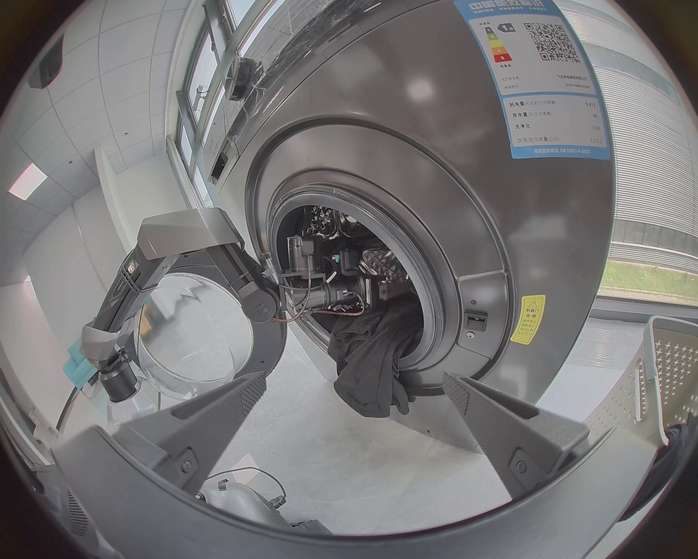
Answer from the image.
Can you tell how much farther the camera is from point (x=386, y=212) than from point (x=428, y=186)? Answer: Around 3.8 cm
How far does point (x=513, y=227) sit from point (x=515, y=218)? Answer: Around 0.6 cm
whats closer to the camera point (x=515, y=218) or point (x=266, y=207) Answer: Point (x=515, y=218)
